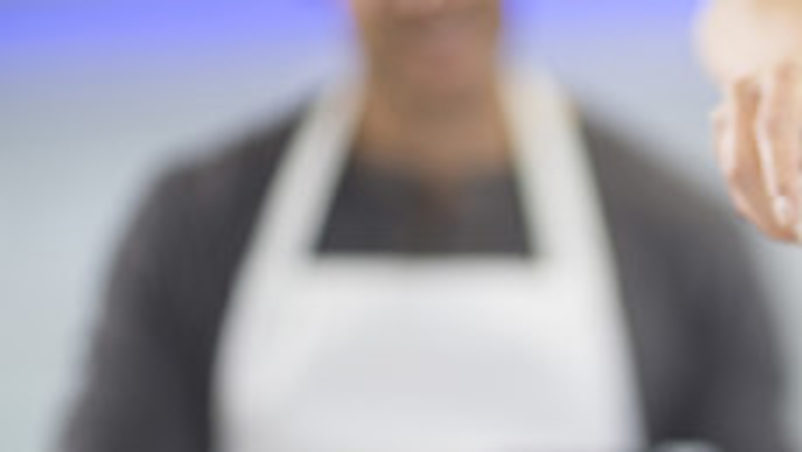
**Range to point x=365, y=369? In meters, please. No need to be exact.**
2.9

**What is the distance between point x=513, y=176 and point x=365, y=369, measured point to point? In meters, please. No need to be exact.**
0.2

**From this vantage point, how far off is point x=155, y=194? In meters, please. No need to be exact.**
3.0

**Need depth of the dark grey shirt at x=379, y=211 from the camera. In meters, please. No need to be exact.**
3.0

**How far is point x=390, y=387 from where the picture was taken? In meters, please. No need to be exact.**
2.9

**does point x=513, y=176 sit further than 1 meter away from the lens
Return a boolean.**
true

